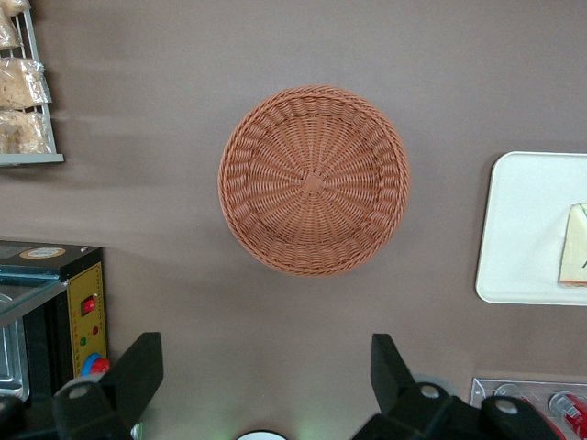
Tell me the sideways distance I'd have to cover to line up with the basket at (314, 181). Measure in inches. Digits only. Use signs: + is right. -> 1.7
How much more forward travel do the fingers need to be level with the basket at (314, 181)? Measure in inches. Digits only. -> 17.2
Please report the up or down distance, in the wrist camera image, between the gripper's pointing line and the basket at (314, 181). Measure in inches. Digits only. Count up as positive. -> 2.1
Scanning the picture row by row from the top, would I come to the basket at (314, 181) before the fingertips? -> yes
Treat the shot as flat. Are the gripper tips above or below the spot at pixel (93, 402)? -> above
